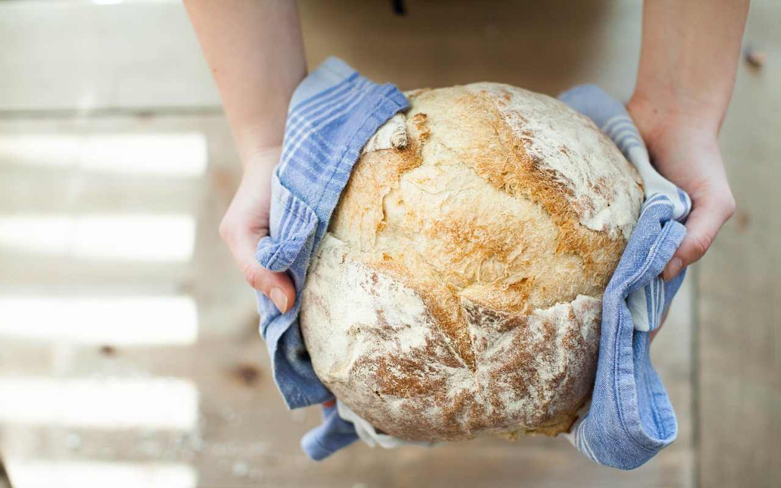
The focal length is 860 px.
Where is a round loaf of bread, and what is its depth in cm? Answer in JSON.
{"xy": [469, 267], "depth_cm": 59.7}
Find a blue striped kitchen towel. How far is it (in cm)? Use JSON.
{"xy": [625, 301], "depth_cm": 61.9}
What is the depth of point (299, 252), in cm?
61.8
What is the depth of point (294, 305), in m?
0.66
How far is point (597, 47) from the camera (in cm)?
91.4
